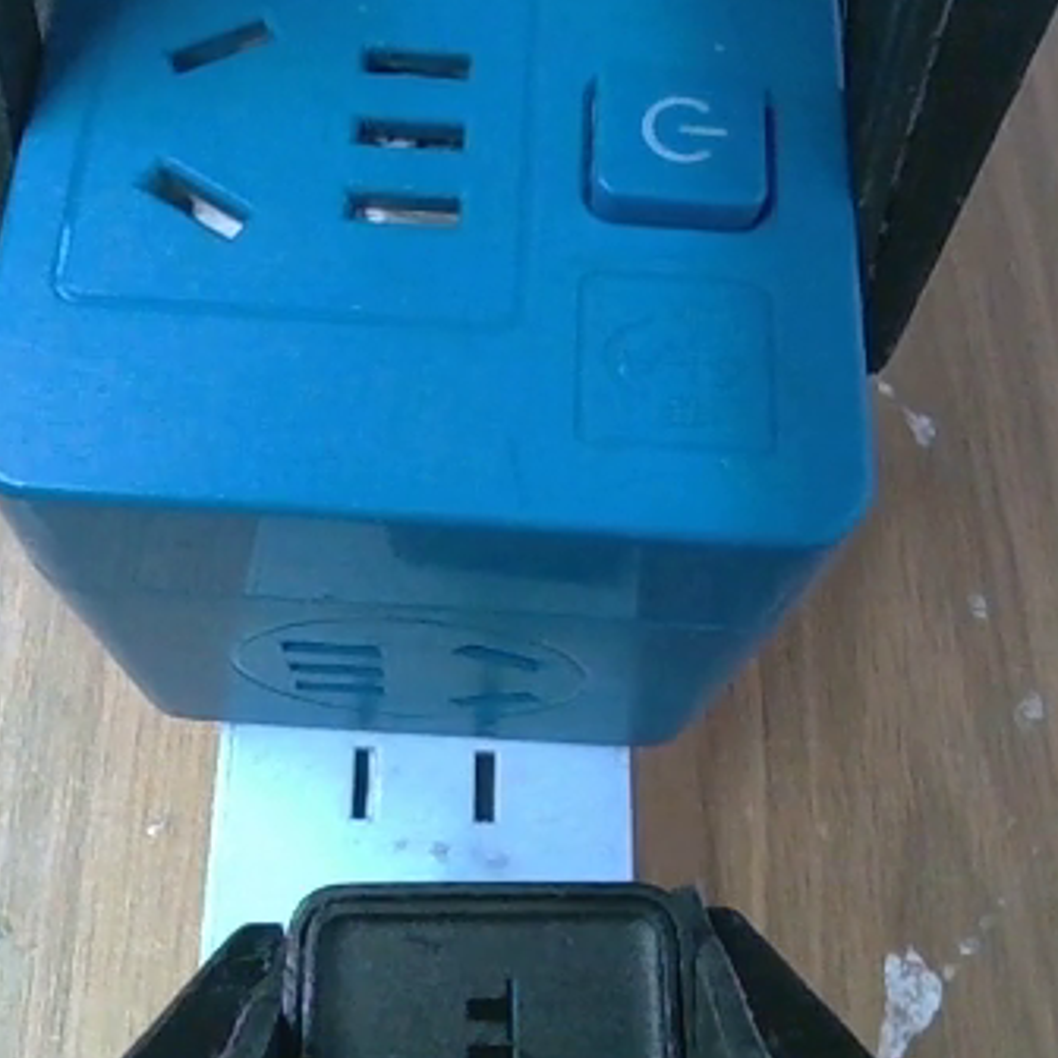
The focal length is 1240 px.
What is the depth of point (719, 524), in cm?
7.7
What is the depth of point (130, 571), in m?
0.086
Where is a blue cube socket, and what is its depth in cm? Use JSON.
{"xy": [417, 392], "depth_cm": 7.9}
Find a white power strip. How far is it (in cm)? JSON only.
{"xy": [319, 807], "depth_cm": 12.4}
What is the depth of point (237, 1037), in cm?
7.5
